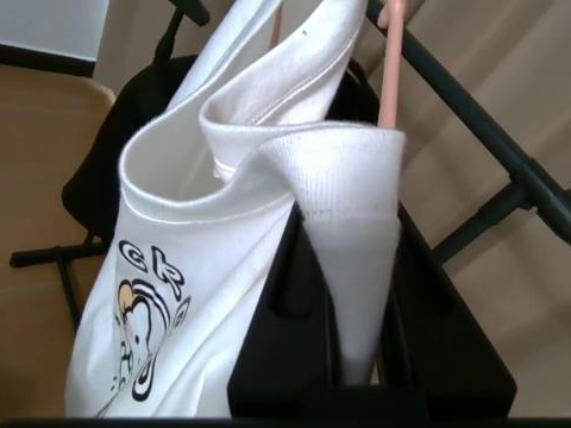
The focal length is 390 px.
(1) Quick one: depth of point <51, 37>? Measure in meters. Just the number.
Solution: 1.61
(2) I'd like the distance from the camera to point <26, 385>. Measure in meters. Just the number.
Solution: 1.06
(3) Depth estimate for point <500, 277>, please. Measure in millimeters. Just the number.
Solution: 594
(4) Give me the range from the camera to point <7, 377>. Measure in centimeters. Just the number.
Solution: 105
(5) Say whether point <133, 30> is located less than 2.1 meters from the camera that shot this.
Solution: yes
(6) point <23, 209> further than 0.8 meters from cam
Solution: yes
